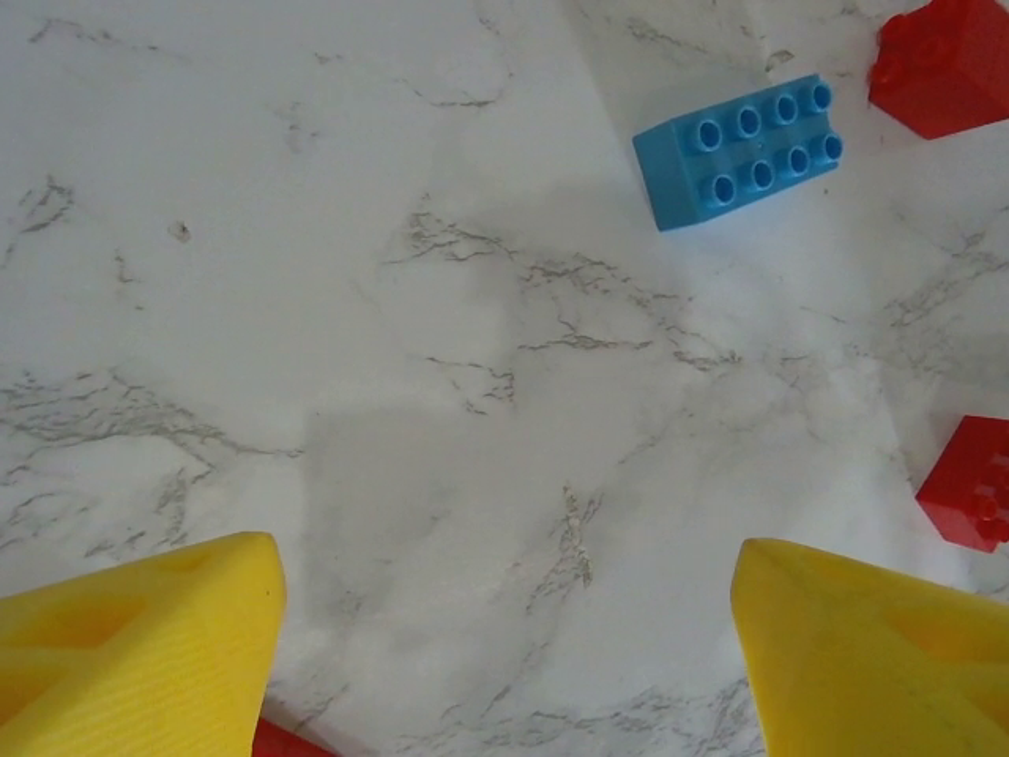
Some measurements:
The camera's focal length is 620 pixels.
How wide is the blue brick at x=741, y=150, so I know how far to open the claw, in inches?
1.2 in.
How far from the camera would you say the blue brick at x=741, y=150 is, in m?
0.186 m.
